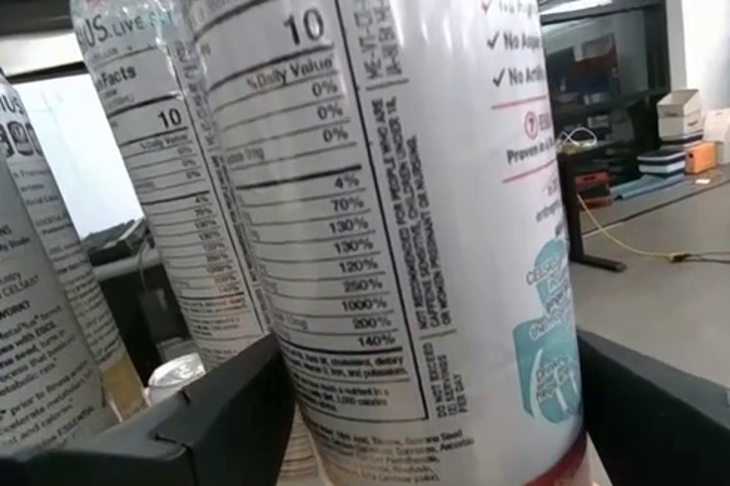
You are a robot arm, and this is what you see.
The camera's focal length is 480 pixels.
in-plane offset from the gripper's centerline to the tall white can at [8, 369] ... left 3.8 in, down 0.1 in
